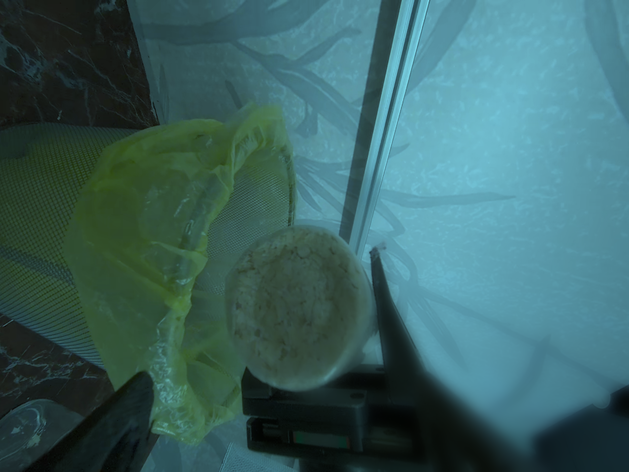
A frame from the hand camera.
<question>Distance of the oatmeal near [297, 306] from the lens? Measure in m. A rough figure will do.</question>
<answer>around 0.11 m</answer>
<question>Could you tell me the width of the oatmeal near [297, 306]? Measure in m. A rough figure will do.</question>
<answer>around 0.06 m</answer>
